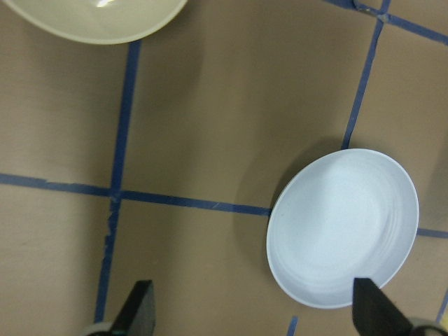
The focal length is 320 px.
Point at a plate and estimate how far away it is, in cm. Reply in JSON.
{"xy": [344, 218], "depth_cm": 40.9}
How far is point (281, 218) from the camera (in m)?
0.38
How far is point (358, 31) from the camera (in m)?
0.35
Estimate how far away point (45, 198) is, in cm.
31.5
